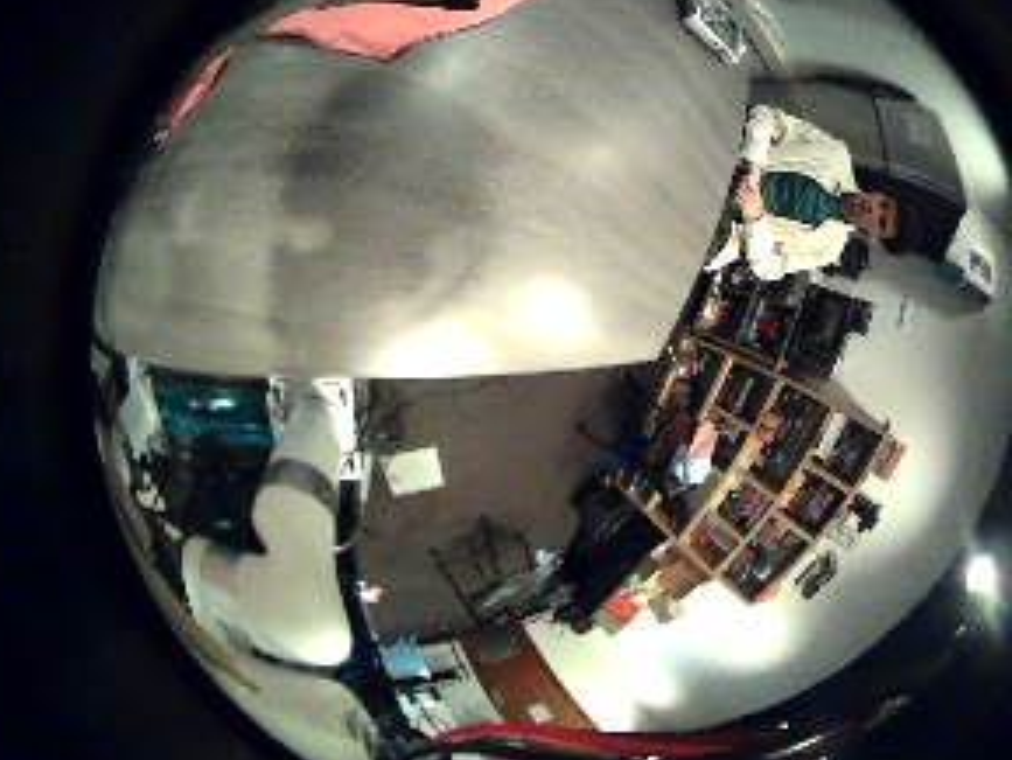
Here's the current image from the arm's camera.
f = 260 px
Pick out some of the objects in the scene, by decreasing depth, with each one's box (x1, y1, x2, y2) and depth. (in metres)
1. black office chair: [553, 490, 665, 634], 2.015 m
2. pink cloth: [690, 420, 718, 459], 1.253 m

